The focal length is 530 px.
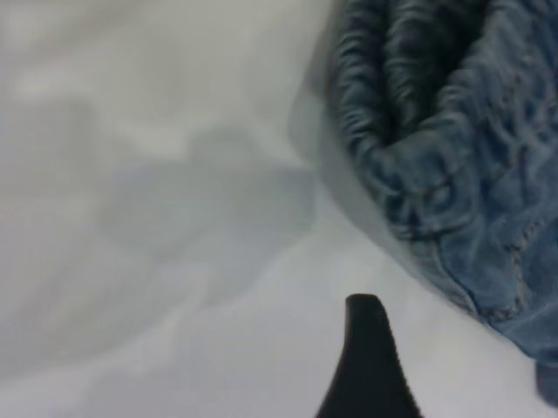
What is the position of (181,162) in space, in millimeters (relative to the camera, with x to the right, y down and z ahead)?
(-33, -17, 169)

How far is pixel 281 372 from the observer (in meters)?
0.215

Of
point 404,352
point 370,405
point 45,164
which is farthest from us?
point 404,352

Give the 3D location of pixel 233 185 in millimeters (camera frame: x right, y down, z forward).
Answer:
(-17, -10, 179)

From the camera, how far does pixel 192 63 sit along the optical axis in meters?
0.166

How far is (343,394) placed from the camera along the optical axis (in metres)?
0.085

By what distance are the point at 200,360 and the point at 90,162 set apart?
0.078 meters

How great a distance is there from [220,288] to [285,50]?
0.278 ft

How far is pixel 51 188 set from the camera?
0.152 meters

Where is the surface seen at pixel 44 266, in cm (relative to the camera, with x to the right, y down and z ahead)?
(-6.8, 1.5, 15.4)

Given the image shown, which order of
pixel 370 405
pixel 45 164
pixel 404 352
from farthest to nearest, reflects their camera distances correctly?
1. pixel 404 352
2. pixel 45 164
3. pixel 370 405

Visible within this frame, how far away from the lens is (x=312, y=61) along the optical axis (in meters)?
0.189

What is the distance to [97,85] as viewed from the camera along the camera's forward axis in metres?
0.154

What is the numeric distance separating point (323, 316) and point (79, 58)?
0.134 metres

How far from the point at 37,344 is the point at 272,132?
0.098 metres

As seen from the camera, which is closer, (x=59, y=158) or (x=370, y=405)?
(x=370, y=405)

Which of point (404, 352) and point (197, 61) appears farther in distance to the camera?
point (404, 352)

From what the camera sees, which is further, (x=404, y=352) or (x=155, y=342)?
(x=404, y=352)

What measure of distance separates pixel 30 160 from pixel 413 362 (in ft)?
0.644

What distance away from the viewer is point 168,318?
0.588 feet

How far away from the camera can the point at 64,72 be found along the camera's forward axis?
0.491 ft

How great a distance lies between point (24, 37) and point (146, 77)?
0.033m

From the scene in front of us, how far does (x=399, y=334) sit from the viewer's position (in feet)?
0.828
